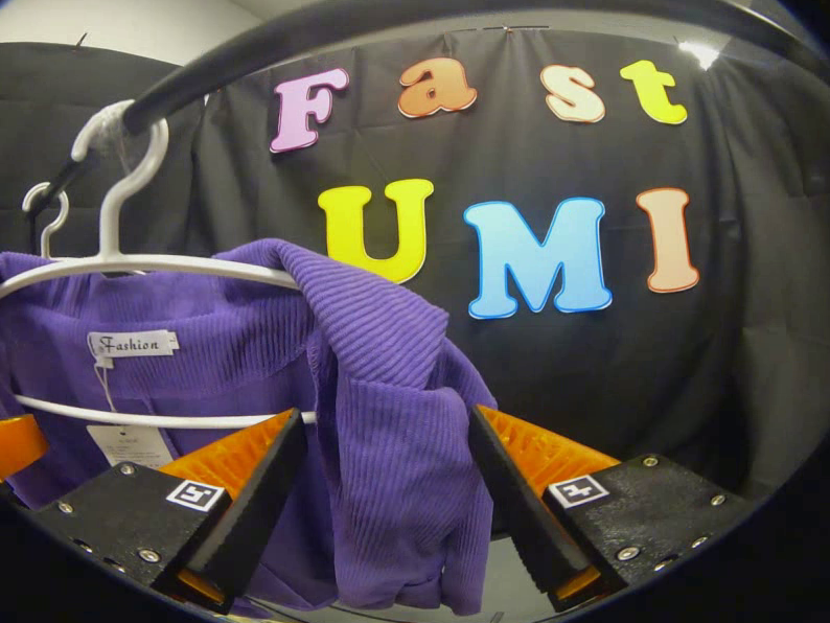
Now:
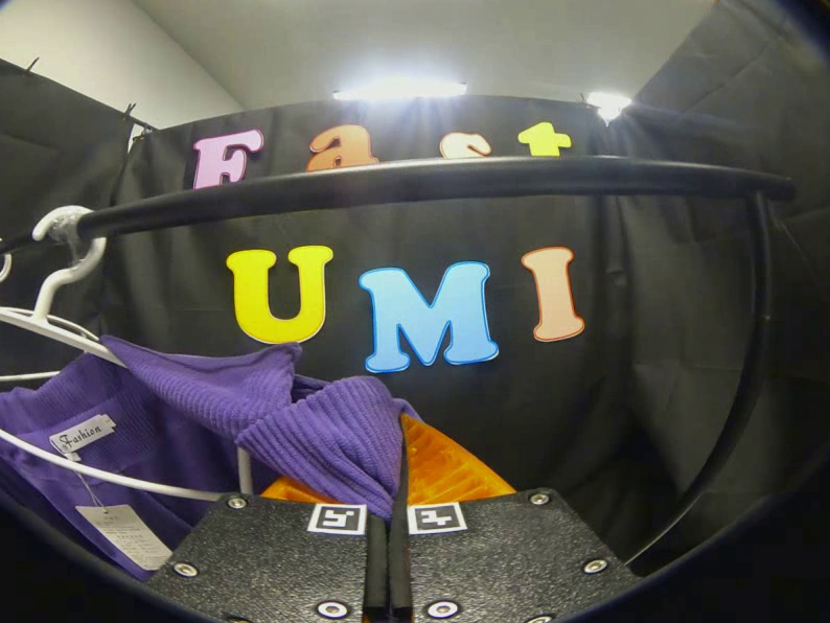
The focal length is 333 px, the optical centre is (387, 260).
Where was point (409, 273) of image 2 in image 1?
[518, 207]
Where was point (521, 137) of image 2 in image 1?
[623, 73]
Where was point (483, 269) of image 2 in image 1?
[597, 206]
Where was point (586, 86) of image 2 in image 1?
[679, 29]
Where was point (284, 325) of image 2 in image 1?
[381, 265]
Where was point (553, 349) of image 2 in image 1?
[666, 302]
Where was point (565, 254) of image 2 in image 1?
[680, 196]
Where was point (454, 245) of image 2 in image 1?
[564, 181]
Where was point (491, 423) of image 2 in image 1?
[595, 382]
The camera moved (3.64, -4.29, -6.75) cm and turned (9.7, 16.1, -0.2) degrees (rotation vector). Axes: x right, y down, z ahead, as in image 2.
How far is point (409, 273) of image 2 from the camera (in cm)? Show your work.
Same point in image 1: (518, 207)
Lens distortion: too large to triangulate
Estimated depth ≈ 89.3 cm
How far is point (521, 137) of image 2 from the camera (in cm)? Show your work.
Same point in image 1: (623, 73)
Lens distortion: too large to triangulate
Estimated depth ≈ 98.7 cm
